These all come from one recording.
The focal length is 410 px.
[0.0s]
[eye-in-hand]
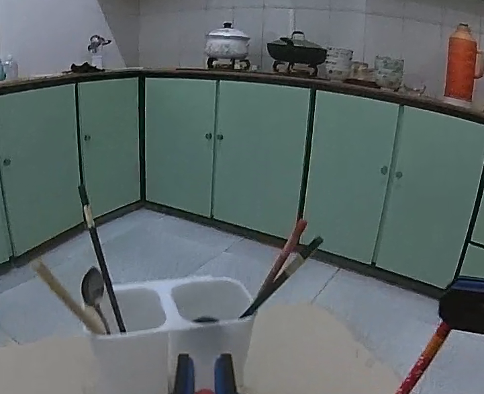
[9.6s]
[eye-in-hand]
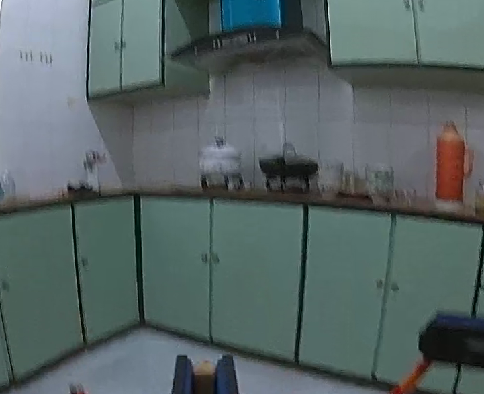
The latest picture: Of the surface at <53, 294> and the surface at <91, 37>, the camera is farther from the surface at <91, 37>.
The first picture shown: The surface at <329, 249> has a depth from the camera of 6 feet.
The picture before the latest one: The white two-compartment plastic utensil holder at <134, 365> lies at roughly 1 foot from the camera.
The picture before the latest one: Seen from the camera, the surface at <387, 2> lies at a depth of 6 feet.
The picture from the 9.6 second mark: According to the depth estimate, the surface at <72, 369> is 5 feet from the camera.
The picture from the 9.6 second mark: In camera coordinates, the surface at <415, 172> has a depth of 6 feet.
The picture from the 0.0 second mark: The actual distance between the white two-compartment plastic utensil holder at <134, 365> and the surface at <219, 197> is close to 6 feet.
